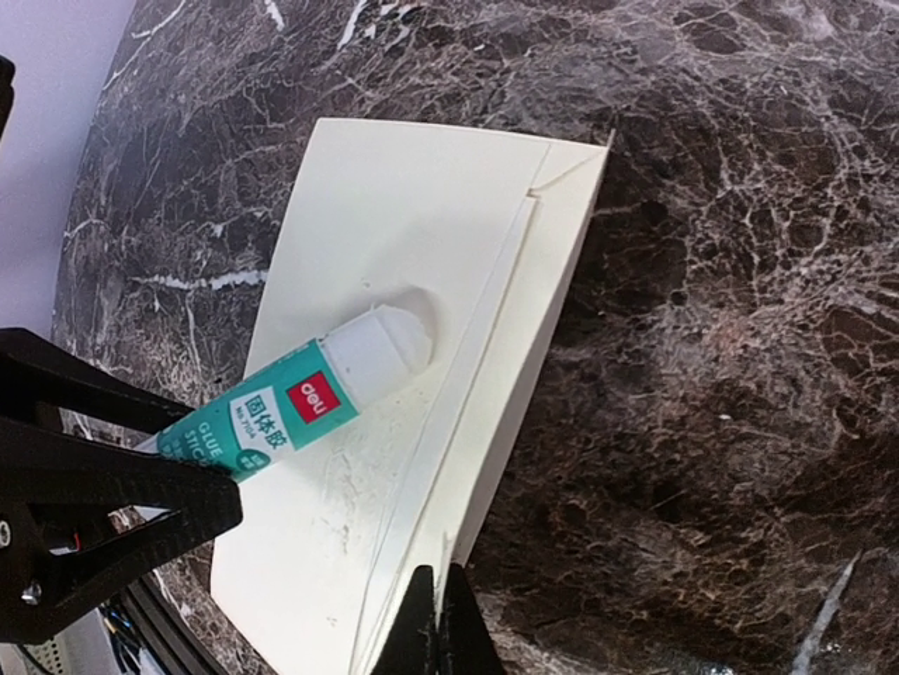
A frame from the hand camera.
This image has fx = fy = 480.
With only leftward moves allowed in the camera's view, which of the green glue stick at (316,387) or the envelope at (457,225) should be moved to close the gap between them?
the envelope
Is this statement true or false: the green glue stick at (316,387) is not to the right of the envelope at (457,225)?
true
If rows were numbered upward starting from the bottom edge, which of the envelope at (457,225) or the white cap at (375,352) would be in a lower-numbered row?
the white cap
